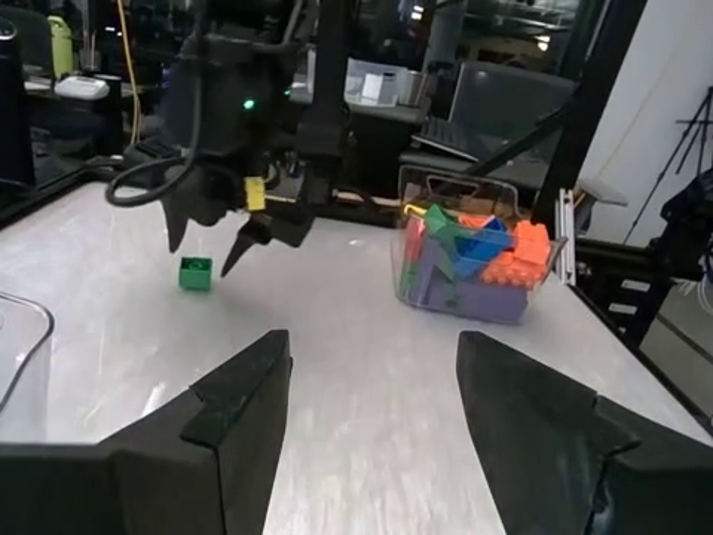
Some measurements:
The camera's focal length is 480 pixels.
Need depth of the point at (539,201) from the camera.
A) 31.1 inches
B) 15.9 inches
A) 31.1 inches
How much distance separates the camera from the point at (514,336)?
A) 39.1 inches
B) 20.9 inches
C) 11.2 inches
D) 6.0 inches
B) 20.9 inches
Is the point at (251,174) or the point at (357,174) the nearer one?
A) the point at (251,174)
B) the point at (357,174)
A) the point at (251,174)
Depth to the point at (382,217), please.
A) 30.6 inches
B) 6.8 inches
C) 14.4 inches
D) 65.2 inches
A) 30.6 inches
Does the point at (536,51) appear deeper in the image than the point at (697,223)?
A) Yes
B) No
A) Yes
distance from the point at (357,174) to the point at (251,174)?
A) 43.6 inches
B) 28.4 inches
B) 28.4 inches
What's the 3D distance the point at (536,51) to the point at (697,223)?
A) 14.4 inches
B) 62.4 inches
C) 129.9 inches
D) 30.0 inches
C) 129.9 inches
